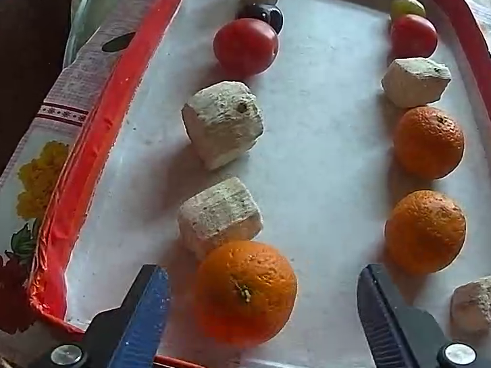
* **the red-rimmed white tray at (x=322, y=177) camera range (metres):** 0.19
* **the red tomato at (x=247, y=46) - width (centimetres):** 3
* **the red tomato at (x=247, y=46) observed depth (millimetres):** 207
